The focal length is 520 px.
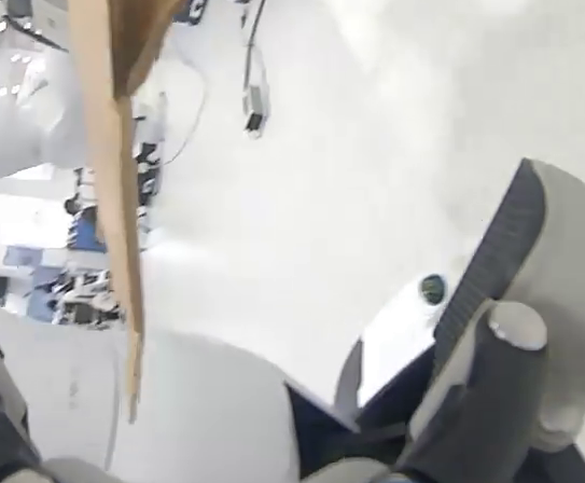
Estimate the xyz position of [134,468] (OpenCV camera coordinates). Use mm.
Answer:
(-122, 179, 423)

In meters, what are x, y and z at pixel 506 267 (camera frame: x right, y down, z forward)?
(0.034, 0.003, 0.089)

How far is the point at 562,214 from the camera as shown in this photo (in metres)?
0.089

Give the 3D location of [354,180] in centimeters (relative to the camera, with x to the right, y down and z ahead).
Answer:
(18.9, -18.2, 149.8)

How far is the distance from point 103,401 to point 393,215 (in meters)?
1.030

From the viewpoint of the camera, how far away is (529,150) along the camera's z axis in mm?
297

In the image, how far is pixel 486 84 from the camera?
1.067 feet

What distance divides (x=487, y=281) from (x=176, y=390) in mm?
416

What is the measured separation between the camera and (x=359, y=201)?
1.470 m

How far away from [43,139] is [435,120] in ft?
1.446

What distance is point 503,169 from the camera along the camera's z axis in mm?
313

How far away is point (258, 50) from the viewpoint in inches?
80.81

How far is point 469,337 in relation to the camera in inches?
3.16

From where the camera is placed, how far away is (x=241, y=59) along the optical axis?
2184mm

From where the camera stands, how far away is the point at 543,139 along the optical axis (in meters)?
0.289
